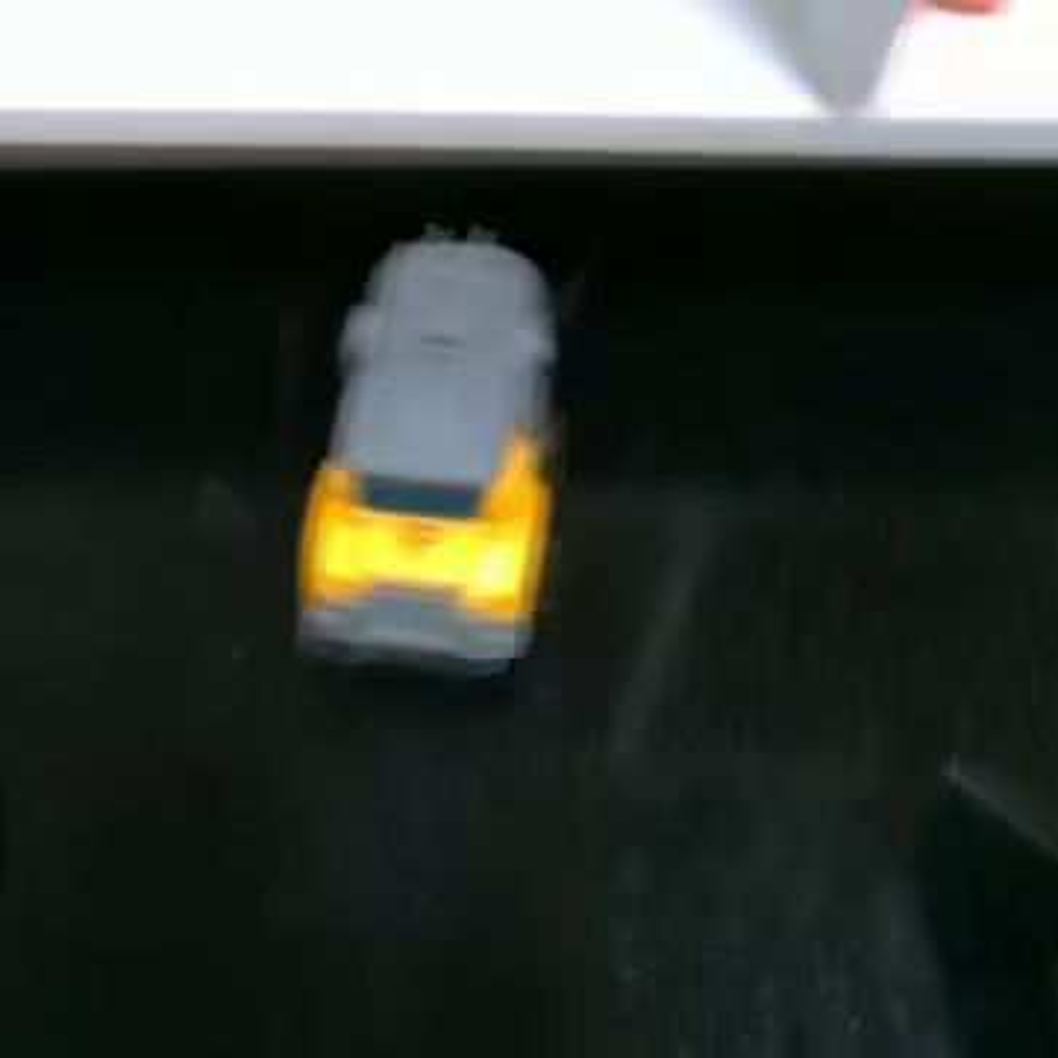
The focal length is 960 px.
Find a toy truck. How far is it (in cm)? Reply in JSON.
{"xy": [430, 495], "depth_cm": 22.6}
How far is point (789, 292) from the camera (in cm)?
36.1
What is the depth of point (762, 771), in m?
0.249
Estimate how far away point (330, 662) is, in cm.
27.1
